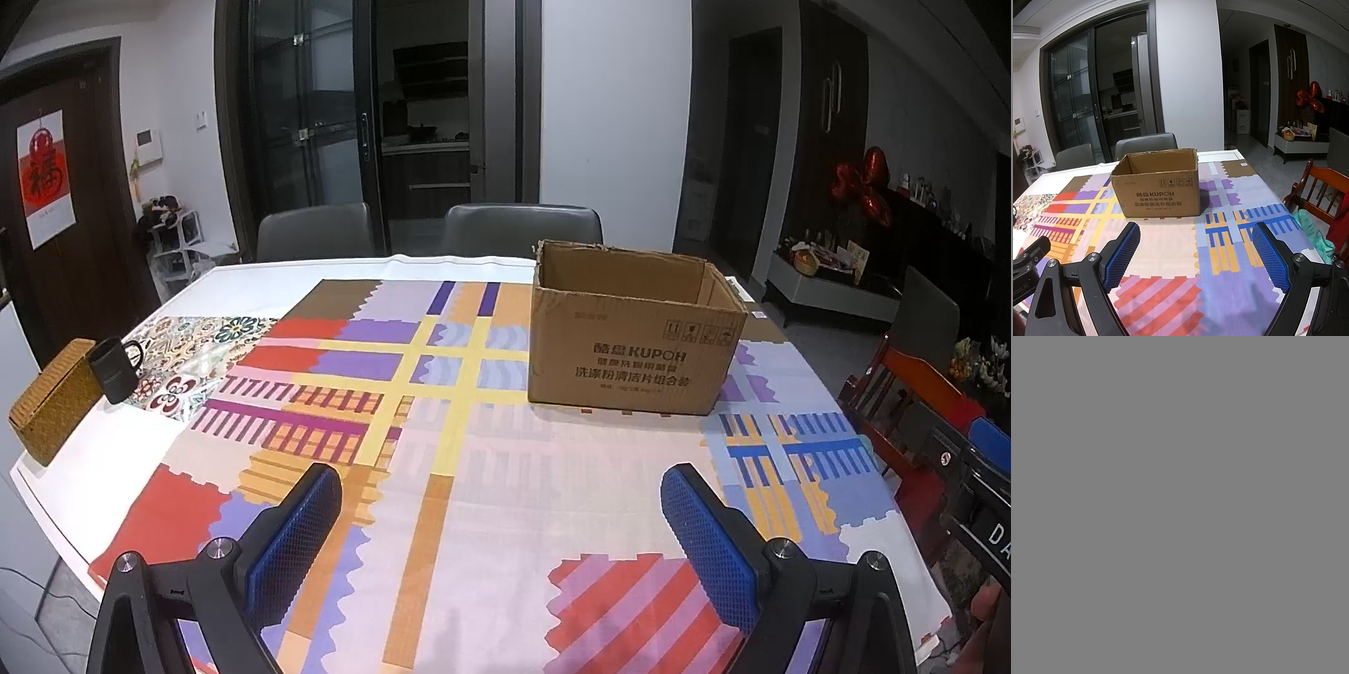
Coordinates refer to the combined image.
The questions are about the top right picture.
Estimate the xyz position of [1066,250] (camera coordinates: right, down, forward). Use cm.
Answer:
(-35.7, 23.7, 35.0)

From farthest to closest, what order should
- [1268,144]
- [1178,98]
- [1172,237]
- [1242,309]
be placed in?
1. [1268,144]
2. [1178,98]
3. [1172,237]
4. [1242,309]

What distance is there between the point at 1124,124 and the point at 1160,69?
7.939 feet

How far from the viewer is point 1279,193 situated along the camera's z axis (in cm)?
156.9

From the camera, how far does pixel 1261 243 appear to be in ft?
0.282

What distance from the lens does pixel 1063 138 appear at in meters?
1.727

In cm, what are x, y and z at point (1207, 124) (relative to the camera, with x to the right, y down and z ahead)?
(25.6, -44.3, 156.6)

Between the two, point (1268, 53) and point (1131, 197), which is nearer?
point (1131, 197)

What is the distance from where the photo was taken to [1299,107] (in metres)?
2.028

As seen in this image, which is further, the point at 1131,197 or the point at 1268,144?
the point at 1268,144

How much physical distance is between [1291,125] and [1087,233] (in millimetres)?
2881

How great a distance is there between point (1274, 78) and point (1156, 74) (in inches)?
76.81

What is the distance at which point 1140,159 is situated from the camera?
1.749 ft

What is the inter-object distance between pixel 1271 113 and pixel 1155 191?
2.795 meters

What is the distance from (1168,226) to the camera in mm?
428

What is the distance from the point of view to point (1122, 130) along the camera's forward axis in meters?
3.526

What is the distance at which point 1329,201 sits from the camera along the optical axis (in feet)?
4.079
